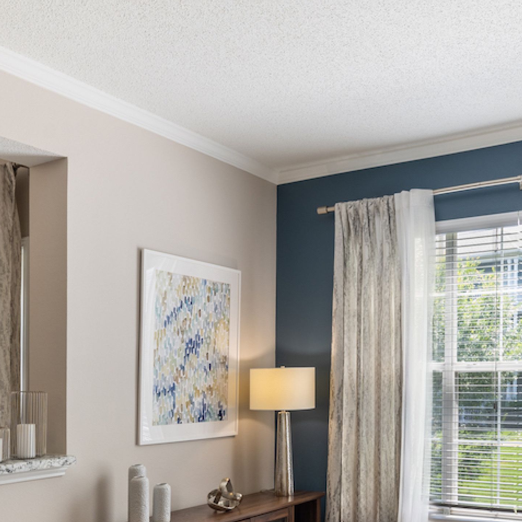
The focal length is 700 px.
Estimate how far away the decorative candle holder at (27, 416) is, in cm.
338.3
